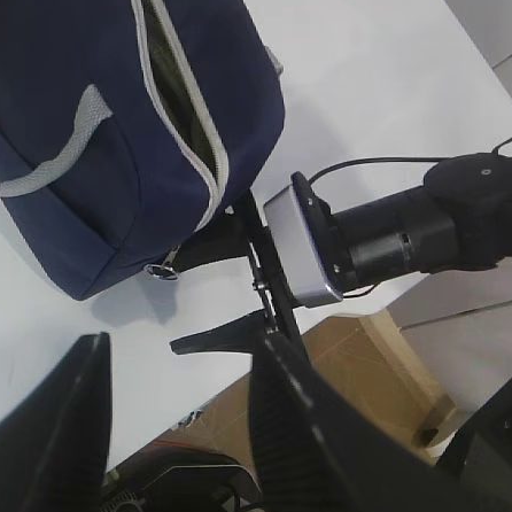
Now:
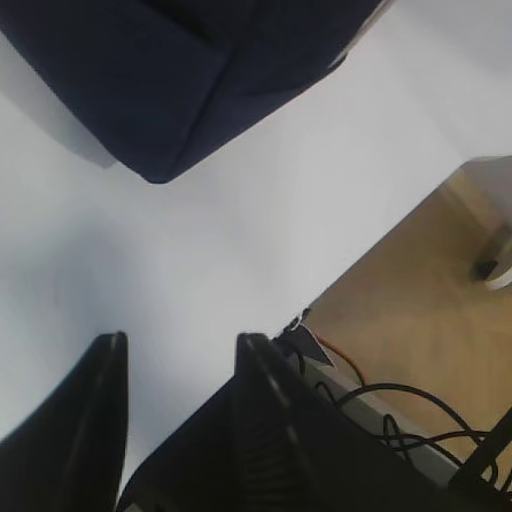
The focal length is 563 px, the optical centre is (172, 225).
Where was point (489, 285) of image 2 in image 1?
[430, 451]
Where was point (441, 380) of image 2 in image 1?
out of view
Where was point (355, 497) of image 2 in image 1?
on the gripper
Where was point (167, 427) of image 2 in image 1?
hidden
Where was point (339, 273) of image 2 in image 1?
[222, 386]
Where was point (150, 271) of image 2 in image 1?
hidden
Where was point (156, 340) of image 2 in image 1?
hidden
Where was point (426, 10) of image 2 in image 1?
hidden
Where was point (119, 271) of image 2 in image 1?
[56, 362]
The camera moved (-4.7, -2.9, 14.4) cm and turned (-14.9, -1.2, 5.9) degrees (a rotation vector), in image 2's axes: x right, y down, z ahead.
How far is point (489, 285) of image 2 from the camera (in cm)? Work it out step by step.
In image 1: (430, 451)
Lens distortion: small
With the camera's turn undone = (430, 451) rotated by (14.9, 1.2, -5.9) degrees = (442, 269)
Parallax in x = 442 - 489 = -47 px
Pixels from centre = 442 - 172 = 270 px
Depth = (focal length * move right - pixels from centre * move ahead) / parallax = (563 * (-4.7) - 270 * 14.4) / (-47) = (-2646.1 - 3888) / (-47) = -6534.1 / (-47) = 139.0 cm
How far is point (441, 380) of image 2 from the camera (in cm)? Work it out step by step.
In image 1: out of view, so can't triangulate
Depth ≈ 135.3 cm
